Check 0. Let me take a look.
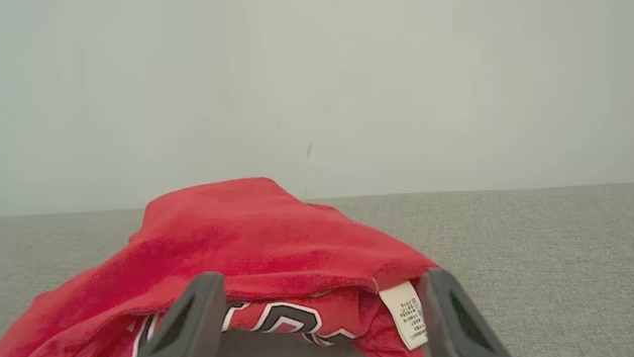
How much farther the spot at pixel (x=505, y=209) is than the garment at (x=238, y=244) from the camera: 0.154 m.
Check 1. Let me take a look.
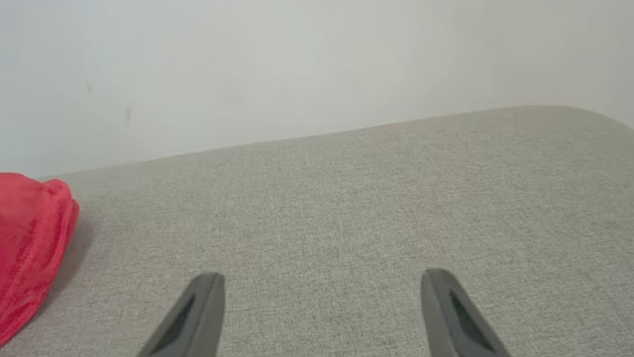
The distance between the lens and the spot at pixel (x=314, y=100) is 0.632 m.
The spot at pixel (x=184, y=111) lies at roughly 0.626 m from the camera.
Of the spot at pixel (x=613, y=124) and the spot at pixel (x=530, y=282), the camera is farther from the spot at pixel (x=613, y=124).
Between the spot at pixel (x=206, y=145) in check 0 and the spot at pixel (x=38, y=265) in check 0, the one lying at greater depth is the spot at pixel (x=206, y=145) in check 0.
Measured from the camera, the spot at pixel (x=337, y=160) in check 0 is 0.647 m away.
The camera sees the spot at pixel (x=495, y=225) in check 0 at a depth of 0.380 m.
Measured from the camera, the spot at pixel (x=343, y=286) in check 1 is 0.250 m away.
